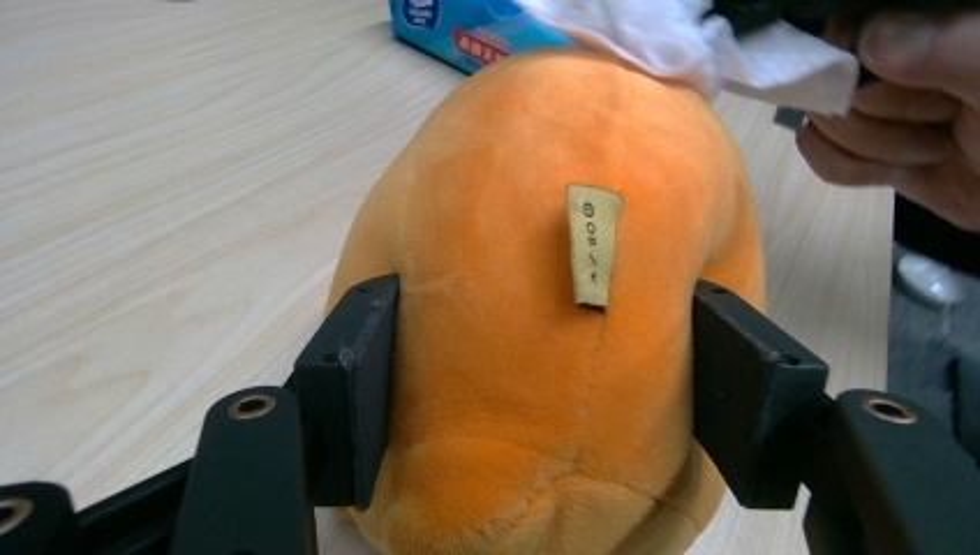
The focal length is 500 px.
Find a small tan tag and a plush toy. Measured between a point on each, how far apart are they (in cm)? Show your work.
Small tan tag: pixel (595, 246), depth ~ 7.8 cm
Plush toy: pixel (544, 287), depth ~ 7.8 cm
Difference across the image ~ 1.0 cm
Depth difference = 7.8 - 7.8 = 0.0 cm
Distance = sqrt(difference across the image**2 + depth difference**2) = sqrt(1.0**2 + 0.0**2) = 1.0 cm
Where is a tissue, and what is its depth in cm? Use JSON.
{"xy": [715, 45], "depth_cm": 12.2}
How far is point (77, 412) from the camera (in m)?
0.157
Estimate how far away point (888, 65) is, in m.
0.138
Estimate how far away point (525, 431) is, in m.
0.075
